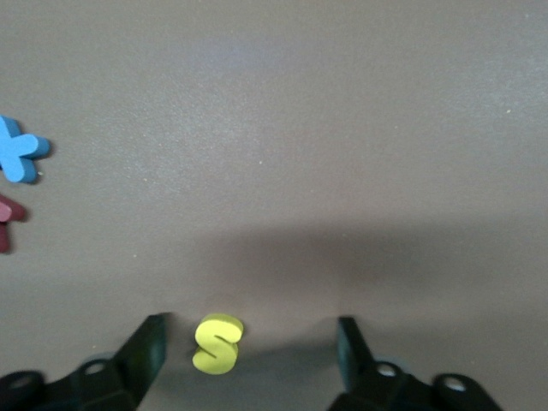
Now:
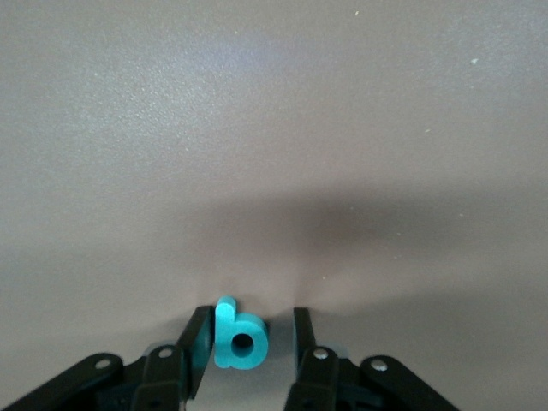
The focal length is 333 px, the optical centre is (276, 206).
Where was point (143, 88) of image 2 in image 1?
[303, 174]
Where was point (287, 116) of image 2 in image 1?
[441, 203]
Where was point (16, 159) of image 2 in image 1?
[172, 239]
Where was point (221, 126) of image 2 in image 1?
[377, 212]
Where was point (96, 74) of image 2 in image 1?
[258, 160]
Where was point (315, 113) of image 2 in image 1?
[468, 201]
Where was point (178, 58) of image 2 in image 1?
[338, 147]
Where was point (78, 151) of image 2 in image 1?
[234, 232]
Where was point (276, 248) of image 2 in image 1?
[426, 332]
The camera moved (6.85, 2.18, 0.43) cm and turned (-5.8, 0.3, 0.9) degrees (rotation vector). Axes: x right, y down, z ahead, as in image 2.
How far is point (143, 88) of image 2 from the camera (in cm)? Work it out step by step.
In image 1: (303, 174)
Lens distortion: small
Corrected for the turn = (303, 174) rotated by (5.8, -0.3, -0.9) degrees = (301, 139)
Shift in x = 301 - 143 = 158 px
Pixels from centre = 301 - 276 = 25 px
Depth = (focal length * move right - pixels from centre * move ahead) / shift = (333 * 6.85 - 25 * 0.43) / 158 = (2281.05 - 10.75) / 158 = 2270.3 / 158 = 14.4 cm
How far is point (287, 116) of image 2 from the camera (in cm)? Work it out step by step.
In image 1: (441, 203)
Lens distortion: small
Corrected for the turn = (441, 203) rotated by (5.8, -0.3, -0.9) degrees = (440, 167)
Shift in x = 440 - 287 = 153 px
Pixels from centre = 440 - 276 = 164 px
Depth = (focal length * move right - pixels from centre * move ahead) / shift = (333 * 6.85 - 164 * 0.43) / 153 = (2281.05 - 70.52) / 153 = 2210.53 / 153 = 14.4 cm
